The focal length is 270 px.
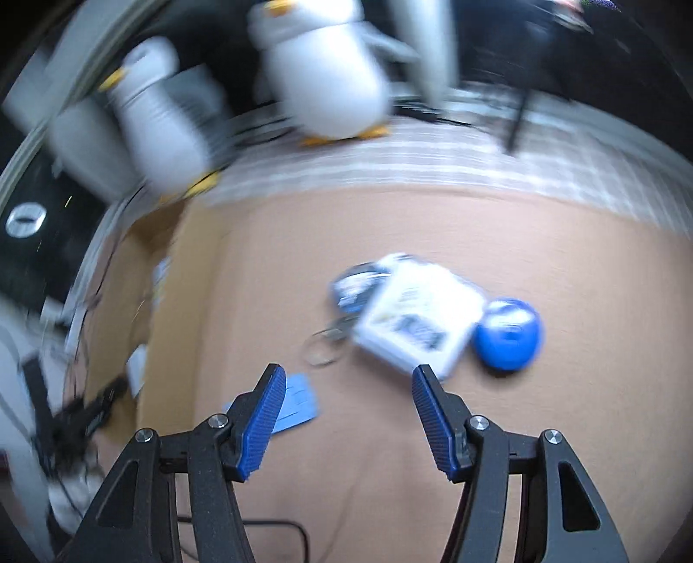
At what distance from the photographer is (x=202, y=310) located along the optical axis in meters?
0.241

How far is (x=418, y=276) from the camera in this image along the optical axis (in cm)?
17.2

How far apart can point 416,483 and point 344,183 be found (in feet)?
0.893

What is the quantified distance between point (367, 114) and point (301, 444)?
1.050 feet

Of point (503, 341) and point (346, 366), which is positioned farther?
point (346, 366)

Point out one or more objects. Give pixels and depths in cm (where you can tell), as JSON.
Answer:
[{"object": "small blue card", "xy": [299, 403], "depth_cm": 18.4}, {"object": "key ring", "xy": [323, 347]}, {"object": "white packet", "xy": [418, 312], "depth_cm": 16.3}]

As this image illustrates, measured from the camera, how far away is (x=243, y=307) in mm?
233

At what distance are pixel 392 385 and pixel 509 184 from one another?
0.690 feet

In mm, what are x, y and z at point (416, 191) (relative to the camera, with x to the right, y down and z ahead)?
(62, -101, 225)

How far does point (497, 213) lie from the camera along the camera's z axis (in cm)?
19.6

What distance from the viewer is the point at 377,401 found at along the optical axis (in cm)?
17.4

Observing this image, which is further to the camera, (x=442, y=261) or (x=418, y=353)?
(x=442, y=261)

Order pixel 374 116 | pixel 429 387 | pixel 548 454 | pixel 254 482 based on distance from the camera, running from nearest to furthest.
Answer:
pixel 548 454 → pixel 429 387 → pixel 254 482 → pixel 374 116

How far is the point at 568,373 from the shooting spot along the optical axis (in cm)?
13.8

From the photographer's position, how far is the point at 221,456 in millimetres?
61

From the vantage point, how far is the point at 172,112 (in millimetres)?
233

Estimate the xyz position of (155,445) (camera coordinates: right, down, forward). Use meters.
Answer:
(-0.059, 0.044, 0.056)

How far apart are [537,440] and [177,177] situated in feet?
1.523
